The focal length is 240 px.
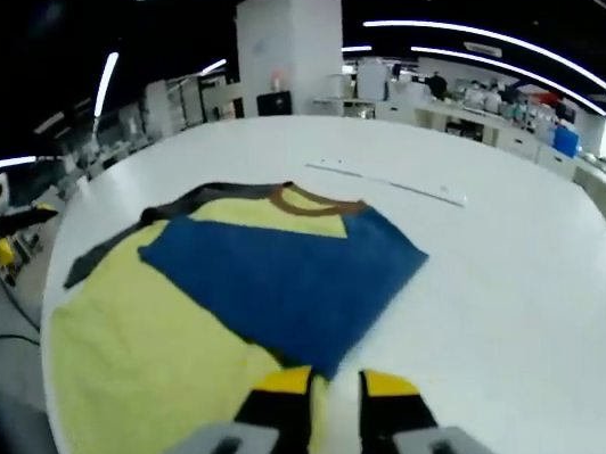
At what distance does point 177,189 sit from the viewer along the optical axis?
1.534 feet

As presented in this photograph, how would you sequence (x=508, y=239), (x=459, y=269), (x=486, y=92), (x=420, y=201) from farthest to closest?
(x=486, y=92) → (x=420, y=201) → (x=508, y=239) → (x=459, y=269)

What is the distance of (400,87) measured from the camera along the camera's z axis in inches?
75.14

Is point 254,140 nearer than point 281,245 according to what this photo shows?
No

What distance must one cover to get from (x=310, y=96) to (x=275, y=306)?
3.106 meters

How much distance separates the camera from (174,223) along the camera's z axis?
1.034 feet

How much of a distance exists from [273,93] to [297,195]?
266.3cm

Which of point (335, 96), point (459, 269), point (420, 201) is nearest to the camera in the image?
point (459, 269)

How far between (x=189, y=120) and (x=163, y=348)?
642.2cm

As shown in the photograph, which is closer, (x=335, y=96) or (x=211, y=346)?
(x=211, y=346)

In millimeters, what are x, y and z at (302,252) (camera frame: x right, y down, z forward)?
(-1, 24, 231)

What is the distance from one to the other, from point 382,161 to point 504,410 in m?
0.444

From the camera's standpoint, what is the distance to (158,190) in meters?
0.495

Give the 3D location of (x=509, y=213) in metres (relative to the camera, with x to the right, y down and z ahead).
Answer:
(0.301, -0.032, 0.257)

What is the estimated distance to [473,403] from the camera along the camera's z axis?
0.089 m

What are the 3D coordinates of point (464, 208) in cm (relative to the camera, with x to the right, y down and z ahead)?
(21.9, -3.2, 27.7)

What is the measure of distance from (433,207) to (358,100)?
2331 mm

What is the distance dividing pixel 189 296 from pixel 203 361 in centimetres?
7.3

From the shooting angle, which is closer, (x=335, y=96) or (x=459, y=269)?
(x=459, y=269)

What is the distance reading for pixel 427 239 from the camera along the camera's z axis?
0.756 feet

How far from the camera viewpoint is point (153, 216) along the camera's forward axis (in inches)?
12.82

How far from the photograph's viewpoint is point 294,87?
100.90 inches

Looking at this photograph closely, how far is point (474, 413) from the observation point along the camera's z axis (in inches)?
3.28
